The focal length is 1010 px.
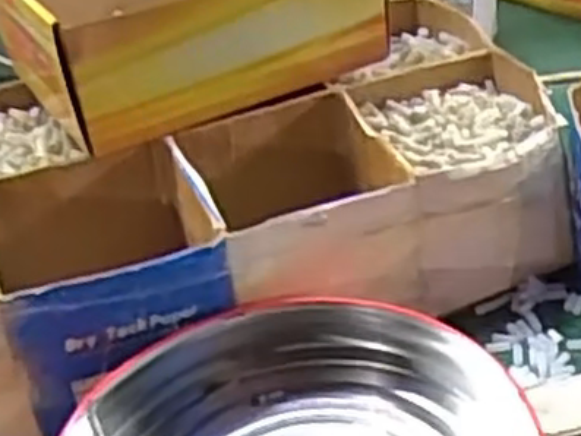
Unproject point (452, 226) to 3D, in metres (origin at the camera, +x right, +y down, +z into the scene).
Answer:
(0.102, 0.005, 0.637)

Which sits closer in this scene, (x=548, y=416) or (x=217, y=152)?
(x=548, y=416)

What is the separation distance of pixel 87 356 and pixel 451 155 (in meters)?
0.258

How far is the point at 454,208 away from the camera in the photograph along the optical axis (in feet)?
2.058

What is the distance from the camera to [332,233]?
60.9cm

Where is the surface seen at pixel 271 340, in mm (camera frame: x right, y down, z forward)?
(-11, 78, 662)

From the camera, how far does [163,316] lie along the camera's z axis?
0.594 m

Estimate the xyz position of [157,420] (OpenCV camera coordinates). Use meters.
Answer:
(-0.076, 0.119, 0.622)

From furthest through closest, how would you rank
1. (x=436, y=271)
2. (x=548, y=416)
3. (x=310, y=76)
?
(x=310, y=76) > (x=436, y=271) > (x=548, y=416)

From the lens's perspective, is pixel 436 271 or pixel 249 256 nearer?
pixel 249 256

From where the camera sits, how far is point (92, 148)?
68.0cm

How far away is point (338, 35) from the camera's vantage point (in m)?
0.709

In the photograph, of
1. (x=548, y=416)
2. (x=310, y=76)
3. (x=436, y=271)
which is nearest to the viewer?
(x=548, y=416)

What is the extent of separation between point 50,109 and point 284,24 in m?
0.181

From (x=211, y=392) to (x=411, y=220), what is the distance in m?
0.160

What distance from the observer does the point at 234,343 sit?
2.170 feet

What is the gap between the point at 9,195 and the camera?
67.6 cm

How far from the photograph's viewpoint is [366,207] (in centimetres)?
60.8

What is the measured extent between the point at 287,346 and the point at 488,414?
15.1 cm

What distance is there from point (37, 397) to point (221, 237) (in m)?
0.138

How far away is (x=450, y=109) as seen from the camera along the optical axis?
710 mm

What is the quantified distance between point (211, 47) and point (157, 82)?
0.042 metres

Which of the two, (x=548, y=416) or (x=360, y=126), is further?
(x=360, y=126)
